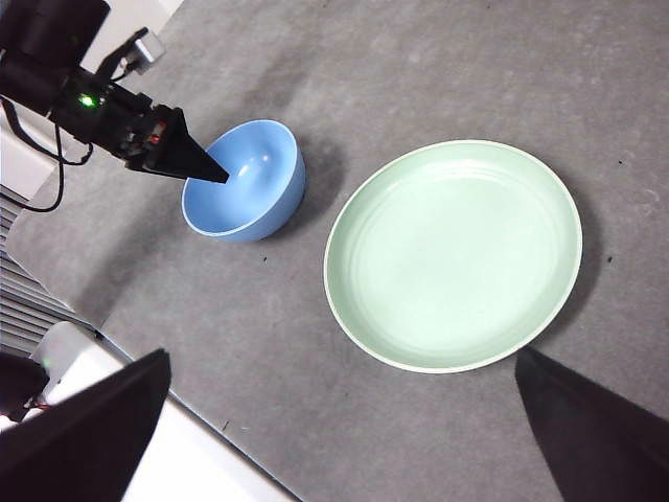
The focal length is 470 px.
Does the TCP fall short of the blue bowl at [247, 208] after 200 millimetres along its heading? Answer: yes
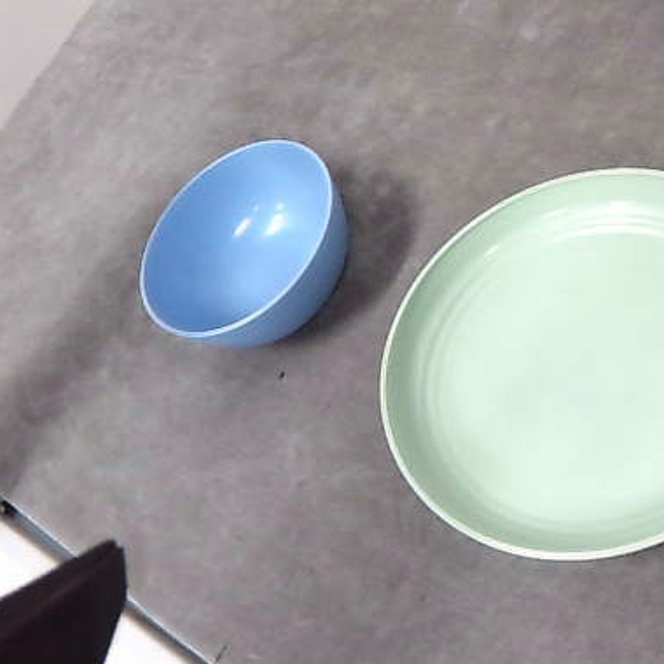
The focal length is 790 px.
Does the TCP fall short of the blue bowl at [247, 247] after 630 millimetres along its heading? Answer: no
